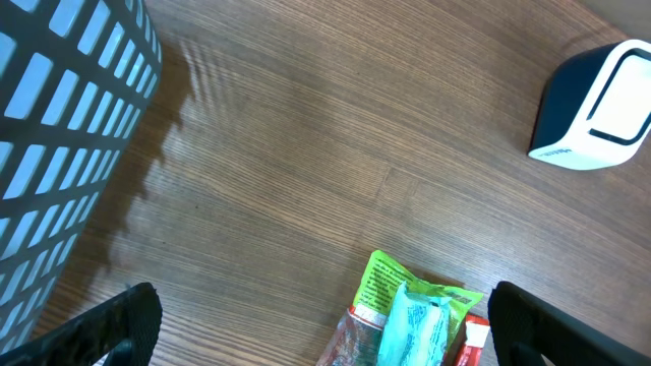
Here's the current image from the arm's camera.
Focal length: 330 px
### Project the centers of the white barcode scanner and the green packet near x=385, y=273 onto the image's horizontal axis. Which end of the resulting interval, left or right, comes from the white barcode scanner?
right

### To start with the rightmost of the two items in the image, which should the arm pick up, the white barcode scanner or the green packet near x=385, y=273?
the white barcode scanner

